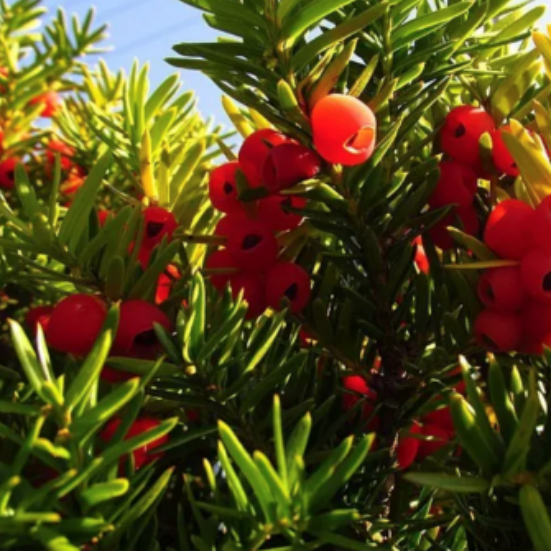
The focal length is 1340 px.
Q: How long is the cluster of red berries at [260, 222], as best you can tell? Answer in cm.
A: 2.9
Q: Wider than 2 centimeters? I mean the red aril at [342, 130]. (Y/N)
A: N
Q: Give the depth of the cluster of red berries at [260, 222] relative to the camera. Answer in cm.
A: 20.7
